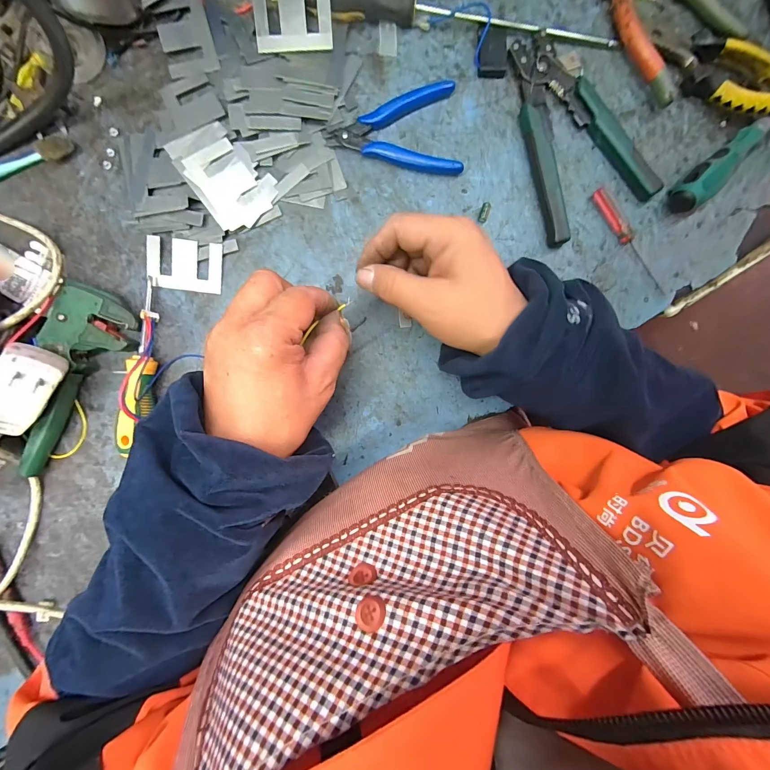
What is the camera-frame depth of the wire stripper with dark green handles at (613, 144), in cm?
32.1
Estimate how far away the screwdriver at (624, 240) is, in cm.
32.6
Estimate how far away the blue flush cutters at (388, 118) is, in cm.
31.7
